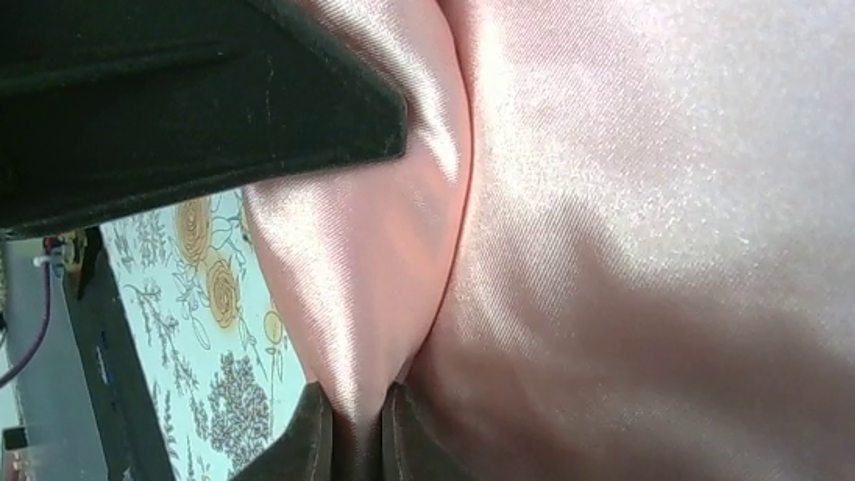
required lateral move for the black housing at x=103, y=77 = Left
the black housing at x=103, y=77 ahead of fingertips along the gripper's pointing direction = 1.2 centimeters
